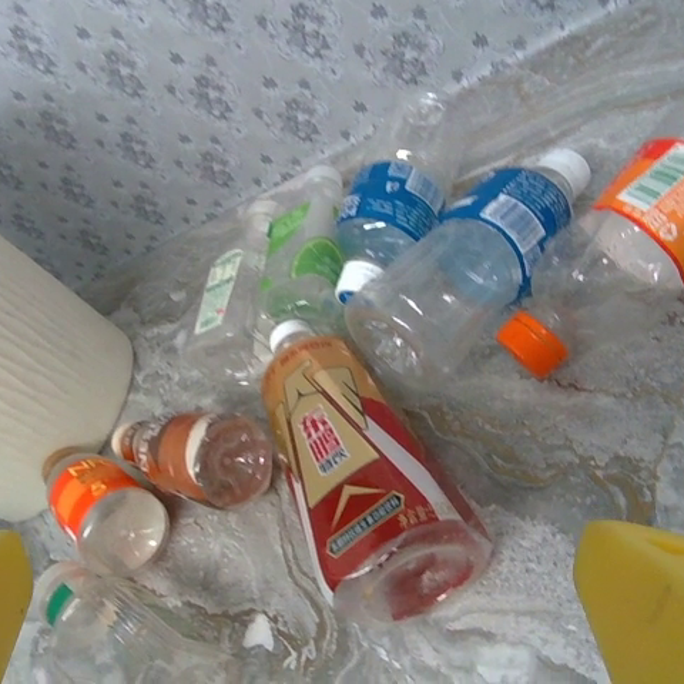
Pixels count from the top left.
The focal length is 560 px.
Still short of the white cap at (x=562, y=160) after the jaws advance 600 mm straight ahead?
nope
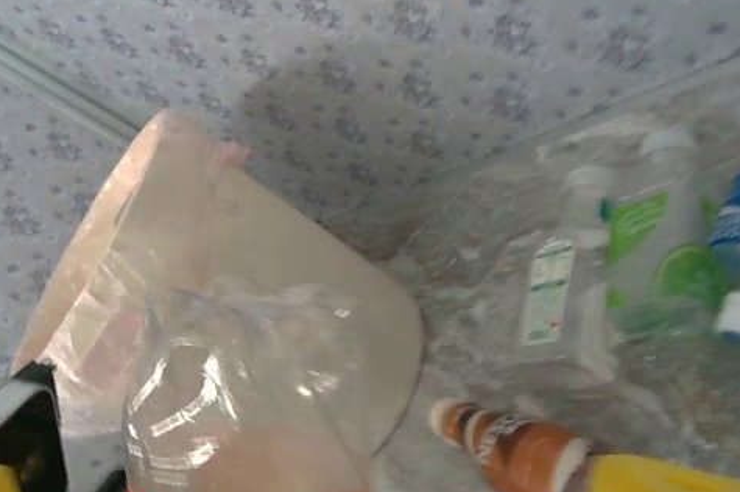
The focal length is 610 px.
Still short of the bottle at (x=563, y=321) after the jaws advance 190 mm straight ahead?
yep
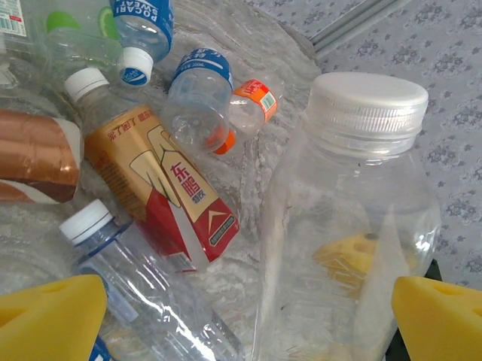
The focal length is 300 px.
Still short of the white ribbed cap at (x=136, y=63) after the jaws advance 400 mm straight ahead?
nope
